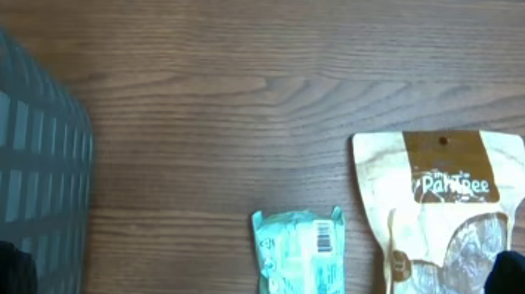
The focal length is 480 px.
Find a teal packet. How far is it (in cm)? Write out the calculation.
Location: (299, 238)
Edge pixels: (259, 290), (343, 286)
Size in the image = sqrt((343 - 259)^2 + (290 - 286)^2) = 84 px
Real size ≈ 6.8 cm
Distance from the camera = focal length * real size / size in the image = 480 * 6.8 / 84 = 38.9 cm
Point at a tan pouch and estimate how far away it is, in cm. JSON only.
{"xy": [447, 180], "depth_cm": 39.0}
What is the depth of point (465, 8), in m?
0.451
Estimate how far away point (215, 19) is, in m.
0.452
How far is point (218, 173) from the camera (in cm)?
42.7
